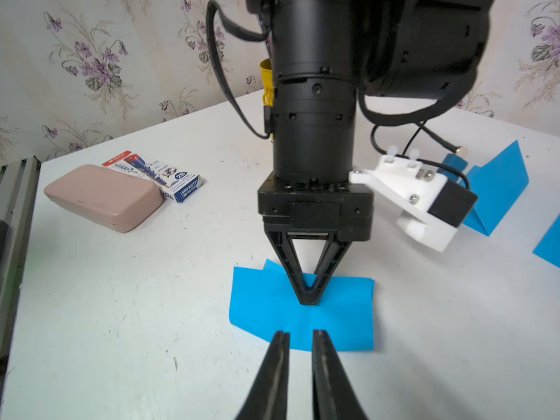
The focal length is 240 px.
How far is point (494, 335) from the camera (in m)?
0.19
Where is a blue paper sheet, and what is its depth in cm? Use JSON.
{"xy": [266, 309], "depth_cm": 21.0}
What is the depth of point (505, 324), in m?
0.19
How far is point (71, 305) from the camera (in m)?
0.23
